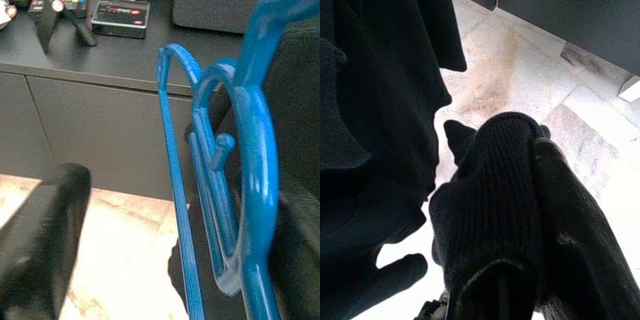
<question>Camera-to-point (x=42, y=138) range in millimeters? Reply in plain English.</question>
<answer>Approximately 510mm.</answer>
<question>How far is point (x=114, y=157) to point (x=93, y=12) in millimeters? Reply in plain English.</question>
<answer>Roughly 269mm.</answer>
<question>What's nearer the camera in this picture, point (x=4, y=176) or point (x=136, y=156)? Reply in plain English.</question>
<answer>Pretty sure it's point (x=136, y=156).</answer>
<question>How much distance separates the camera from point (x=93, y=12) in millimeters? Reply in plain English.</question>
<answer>About 479mm.</answer>
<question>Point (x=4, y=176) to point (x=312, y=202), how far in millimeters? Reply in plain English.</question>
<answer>Close to 986mm.</answer>
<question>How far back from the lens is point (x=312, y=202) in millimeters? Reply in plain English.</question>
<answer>Close to 69mm.</answer>
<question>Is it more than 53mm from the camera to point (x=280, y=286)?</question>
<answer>Yes</answer>
